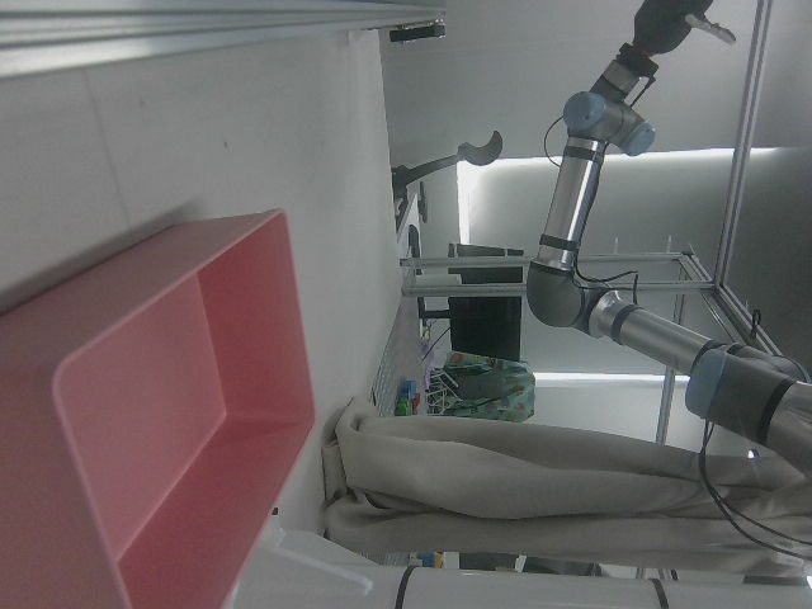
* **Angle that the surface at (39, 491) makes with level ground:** 86°
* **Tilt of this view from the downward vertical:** 81°
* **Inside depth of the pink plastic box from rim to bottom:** 10.1 cm
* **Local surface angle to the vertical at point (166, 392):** 90°
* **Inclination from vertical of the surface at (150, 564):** 3°
